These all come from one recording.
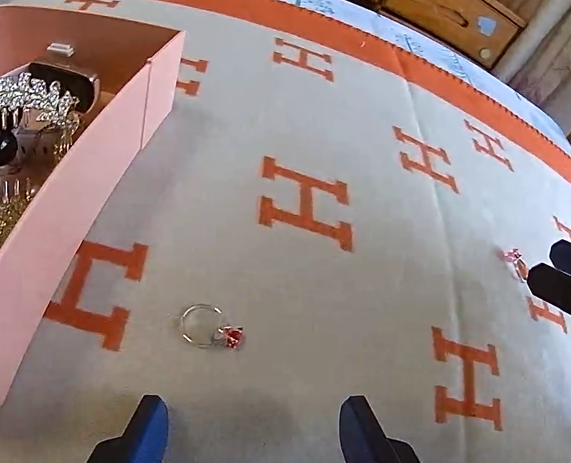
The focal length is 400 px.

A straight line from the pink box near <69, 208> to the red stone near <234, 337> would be 7 centimeters long.
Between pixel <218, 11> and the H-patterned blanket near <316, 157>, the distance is 18 centimeters.
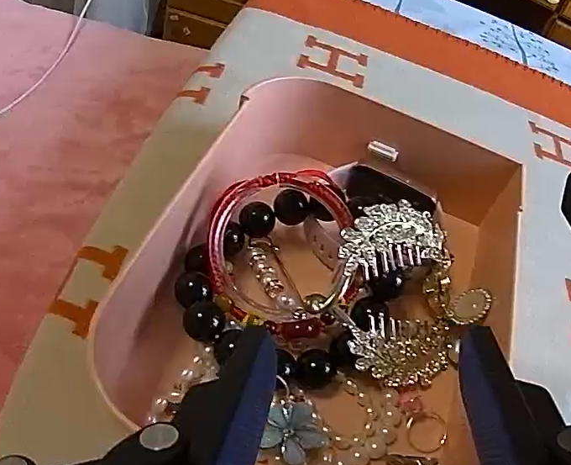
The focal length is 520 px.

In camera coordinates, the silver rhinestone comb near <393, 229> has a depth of 20 centimeters.
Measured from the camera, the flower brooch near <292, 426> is 16 centimeters away.
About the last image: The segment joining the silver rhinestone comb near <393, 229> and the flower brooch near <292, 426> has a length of 8 centimeters.
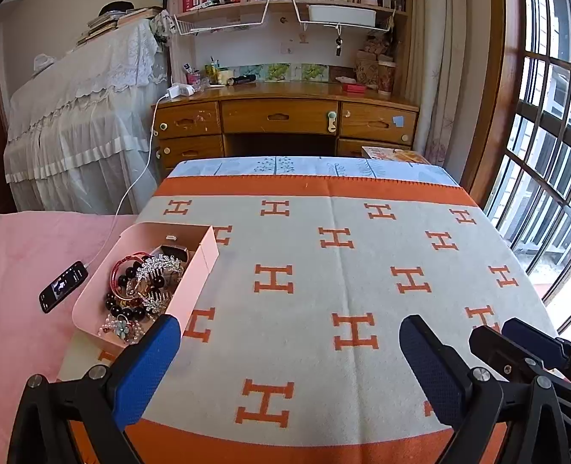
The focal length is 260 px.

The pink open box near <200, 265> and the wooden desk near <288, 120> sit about 89 centimeters from each other.
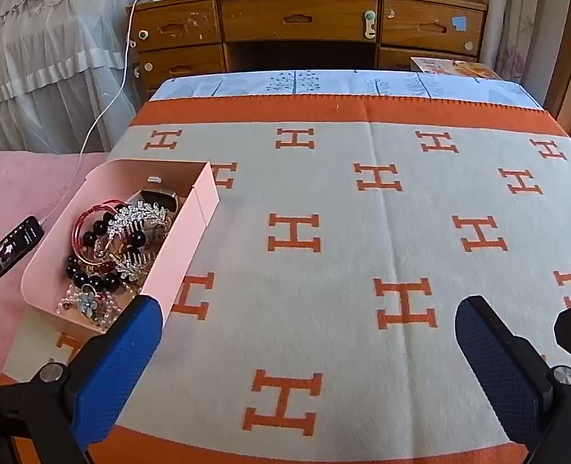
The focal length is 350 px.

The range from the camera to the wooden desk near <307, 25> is 93 centimeters.
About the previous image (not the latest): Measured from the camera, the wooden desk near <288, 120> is 102 centimeters away.
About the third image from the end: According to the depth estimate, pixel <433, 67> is 36 centimeters from the camera.
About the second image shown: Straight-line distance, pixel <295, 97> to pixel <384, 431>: 15 centimeters.
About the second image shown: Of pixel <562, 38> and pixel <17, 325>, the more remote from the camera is pixel <562, 38>.
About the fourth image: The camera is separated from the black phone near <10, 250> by 49 centimeters.
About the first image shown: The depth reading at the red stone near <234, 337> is 14 centimeters.
